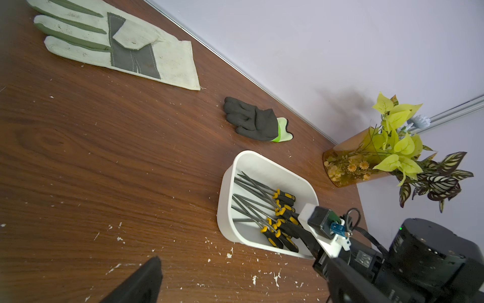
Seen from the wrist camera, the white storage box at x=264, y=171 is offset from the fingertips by 51 millimetres right.
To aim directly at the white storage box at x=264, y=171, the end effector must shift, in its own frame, down.
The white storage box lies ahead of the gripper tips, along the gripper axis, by 273 millimetres.
